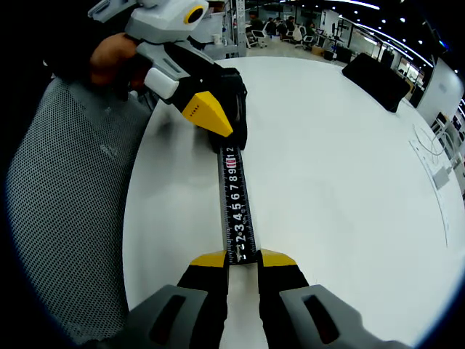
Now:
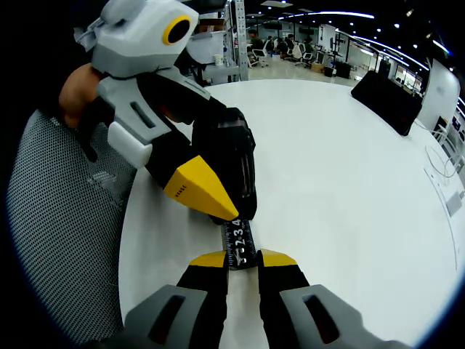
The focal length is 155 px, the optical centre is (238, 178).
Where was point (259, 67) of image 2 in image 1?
[258, 47]
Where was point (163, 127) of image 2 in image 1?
[185, 73]
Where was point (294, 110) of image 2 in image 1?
[284, 79]
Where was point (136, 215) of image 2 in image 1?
[147, 155]
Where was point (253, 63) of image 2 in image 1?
[252, 43]
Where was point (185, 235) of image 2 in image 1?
[191, 161]
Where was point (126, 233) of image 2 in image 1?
[138, 170]
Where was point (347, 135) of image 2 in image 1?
[330, 100]
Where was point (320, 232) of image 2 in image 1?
[301, 160]
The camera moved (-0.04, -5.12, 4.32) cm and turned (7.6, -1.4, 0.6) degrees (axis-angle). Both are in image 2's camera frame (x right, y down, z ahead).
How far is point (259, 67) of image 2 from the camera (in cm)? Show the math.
Same point in image 1: (258, 47)
Lens distortion: too large to triangulate
Depth by eye: about 320.4 cm
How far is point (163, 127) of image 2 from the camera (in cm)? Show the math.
Same point in image 1: (185, 73)
Lens distortion: too large to triangulate
Depth by eye: about 8.7 cm
